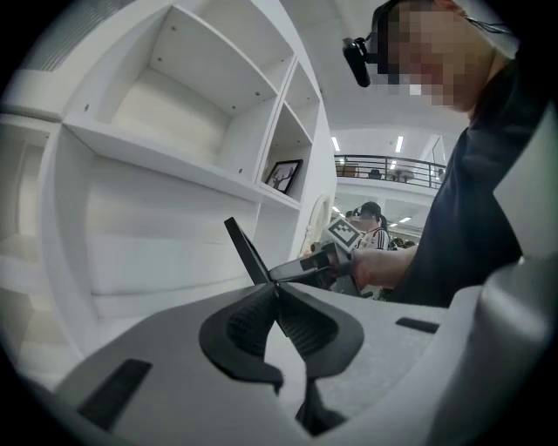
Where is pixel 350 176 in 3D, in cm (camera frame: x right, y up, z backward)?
(243.5, 156.4, -403.5)

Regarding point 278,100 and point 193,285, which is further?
point 193,285

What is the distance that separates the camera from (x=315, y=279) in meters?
0.223

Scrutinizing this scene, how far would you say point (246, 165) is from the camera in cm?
34.8

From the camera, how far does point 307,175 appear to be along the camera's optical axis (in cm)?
56.2

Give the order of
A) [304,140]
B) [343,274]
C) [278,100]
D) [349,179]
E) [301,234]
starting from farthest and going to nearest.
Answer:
[349,179] > [301,234] > [304,140] > [278,100] > [343,274]

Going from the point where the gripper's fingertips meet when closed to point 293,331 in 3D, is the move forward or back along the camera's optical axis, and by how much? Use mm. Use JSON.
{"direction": "back", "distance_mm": 25}

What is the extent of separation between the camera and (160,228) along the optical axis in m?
0.354

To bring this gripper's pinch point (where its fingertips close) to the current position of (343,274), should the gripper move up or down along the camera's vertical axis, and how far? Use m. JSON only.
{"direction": "down", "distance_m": 0.039}

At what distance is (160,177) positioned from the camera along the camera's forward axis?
32.5cm

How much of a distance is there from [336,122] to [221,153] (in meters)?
5.209

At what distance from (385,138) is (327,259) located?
5581 millimetres

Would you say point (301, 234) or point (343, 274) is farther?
point (301, 234)

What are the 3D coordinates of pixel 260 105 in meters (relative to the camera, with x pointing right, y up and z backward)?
(-0.062, 0.396, -0.359)

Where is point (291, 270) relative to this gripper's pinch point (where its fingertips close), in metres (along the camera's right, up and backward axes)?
(0.014, -0.028, -0.104)

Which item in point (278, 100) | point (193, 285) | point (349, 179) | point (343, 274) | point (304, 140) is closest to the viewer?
point (343, 274)

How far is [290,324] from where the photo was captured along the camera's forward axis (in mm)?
88

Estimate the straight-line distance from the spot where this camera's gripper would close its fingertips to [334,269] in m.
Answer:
0.135

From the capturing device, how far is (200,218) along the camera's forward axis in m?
0.468

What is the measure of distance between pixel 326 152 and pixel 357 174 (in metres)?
3.221

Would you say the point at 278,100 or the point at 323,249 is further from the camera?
the point at 278,100

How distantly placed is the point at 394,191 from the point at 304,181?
411.6 centimetres

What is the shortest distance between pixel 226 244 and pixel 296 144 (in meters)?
0.589

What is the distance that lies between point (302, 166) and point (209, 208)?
17.33 inches

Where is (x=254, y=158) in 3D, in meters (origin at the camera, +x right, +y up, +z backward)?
(-0.066, 0.171, -0.333)

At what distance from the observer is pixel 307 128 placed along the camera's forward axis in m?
0.581

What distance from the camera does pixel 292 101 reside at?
1.972ft
